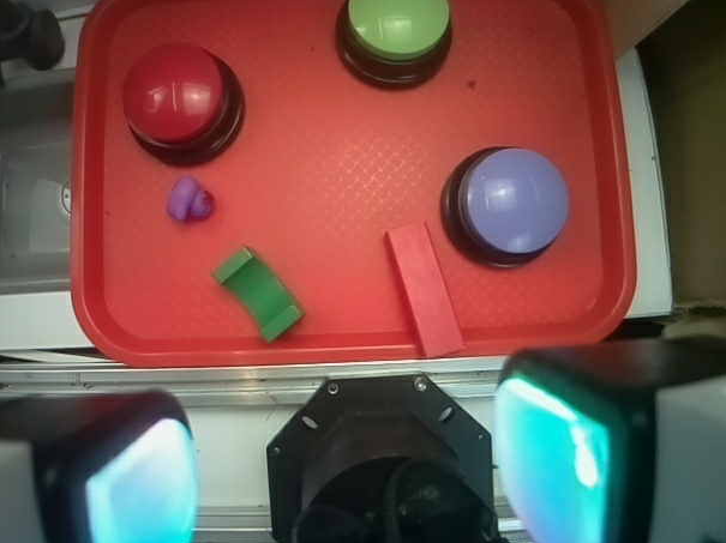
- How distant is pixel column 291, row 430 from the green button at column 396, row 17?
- 11.4 inches
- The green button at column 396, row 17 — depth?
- 10.3 inches
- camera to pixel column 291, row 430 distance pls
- 10.4 inches
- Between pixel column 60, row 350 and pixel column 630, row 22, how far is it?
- 19.6 inches
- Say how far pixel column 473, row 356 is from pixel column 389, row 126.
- 7.0 inches
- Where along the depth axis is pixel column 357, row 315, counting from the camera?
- 11.3 inches
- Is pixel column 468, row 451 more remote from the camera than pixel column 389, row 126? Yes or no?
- No
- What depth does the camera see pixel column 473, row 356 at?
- 11.1 inches
